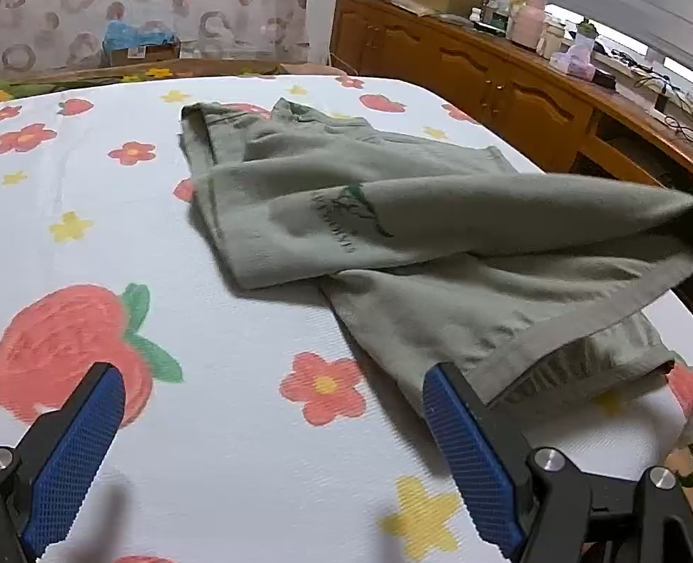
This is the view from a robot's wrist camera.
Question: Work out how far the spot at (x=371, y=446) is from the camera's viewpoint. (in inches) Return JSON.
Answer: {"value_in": 6.0}

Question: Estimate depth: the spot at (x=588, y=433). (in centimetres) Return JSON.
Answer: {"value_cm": 17.4}

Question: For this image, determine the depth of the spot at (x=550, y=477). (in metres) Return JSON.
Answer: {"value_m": 0.072}

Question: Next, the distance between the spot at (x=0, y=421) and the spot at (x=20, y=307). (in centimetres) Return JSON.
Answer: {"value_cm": 5.9}

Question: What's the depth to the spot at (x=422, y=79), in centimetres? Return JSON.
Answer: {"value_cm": 157.4}

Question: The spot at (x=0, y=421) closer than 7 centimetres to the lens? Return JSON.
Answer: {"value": false}

